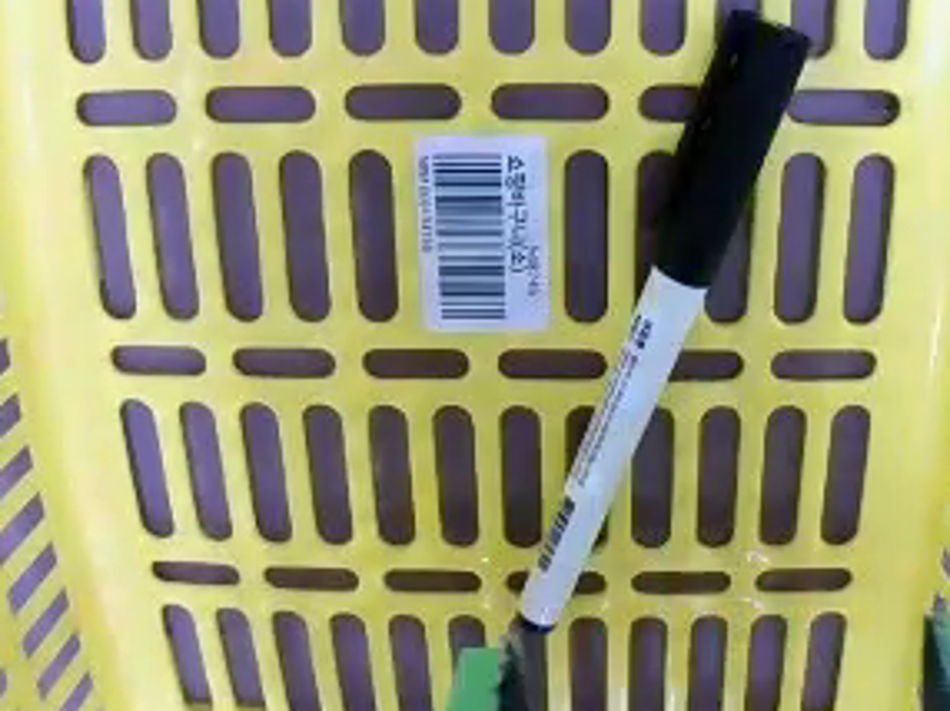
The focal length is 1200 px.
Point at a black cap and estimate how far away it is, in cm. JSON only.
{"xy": [749, 84], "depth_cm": 20.5}
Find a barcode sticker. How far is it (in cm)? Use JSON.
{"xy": [483, 184], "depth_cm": 22.2}
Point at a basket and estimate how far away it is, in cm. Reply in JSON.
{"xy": [84, 323], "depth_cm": 23.0}
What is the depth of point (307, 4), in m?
0.210
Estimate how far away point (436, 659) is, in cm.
26.7
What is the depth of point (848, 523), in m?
0.258
